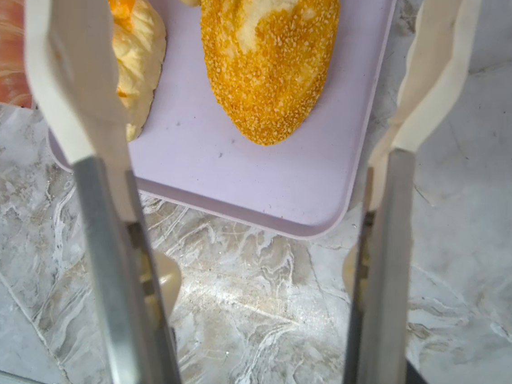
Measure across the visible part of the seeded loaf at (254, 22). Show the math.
True size ≈ 9.4 cm
Opposite edges: (200, 22), (338, 22)
Apparent size = 338 − 200 = 138 px
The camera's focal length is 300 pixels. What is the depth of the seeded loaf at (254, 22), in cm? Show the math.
Distance = focal length × true size ÷ apparent size = 300 × 9.4 ÷ 138 = 20.4 cm
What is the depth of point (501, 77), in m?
0.22
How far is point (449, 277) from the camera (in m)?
0.22
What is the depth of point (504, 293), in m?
0.22
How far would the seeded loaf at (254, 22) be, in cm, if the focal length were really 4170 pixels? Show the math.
Distance = focal length × true size ÷ apparent size = 4170 × 9.4 ÷ 138 = 284.0 cm
